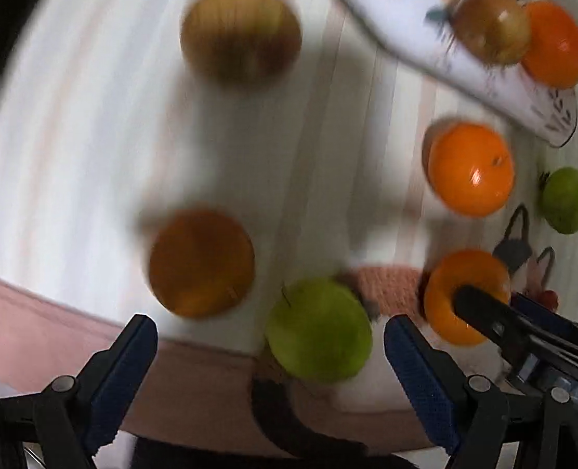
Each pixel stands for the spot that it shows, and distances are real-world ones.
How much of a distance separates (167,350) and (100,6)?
0.232m

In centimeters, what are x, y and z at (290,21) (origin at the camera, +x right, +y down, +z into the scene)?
(0.2, -9.9, 12.5)

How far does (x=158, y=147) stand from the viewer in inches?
6.37

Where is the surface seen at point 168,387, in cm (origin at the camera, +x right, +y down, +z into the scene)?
(-7.3, 9.5, 16.9)

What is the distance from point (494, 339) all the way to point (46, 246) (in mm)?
252

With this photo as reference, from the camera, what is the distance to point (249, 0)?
0.112m

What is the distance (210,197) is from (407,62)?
0.510 ft

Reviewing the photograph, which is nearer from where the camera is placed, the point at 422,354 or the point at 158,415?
the point at 422,354

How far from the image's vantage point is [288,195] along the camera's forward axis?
17.6 cm

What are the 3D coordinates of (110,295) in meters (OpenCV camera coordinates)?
(-0.102, 0.036, 0.161)

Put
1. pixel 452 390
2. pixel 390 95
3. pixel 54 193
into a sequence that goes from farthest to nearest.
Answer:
pixel 390 95
pixel 54 193
pixel 452 390

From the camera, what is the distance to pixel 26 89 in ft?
0.465

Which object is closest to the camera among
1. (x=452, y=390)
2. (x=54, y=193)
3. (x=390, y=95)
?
(x=452, y=390)

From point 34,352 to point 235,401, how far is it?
0.141 metres

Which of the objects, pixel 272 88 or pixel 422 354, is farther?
pixel 272 88

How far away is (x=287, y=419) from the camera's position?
18.3 cm

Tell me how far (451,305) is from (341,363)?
7.2 cm

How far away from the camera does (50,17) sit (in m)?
0.139

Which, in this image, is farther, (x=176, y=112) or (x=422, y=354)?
(x=176, y=112)

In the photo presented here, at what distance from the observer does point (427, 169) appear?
19.0 centimetres

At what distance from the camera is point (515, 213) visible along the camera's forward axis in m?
0.207

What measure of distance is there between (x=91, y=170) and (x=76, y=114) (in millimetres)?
39

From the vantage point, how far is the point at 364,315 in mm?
165
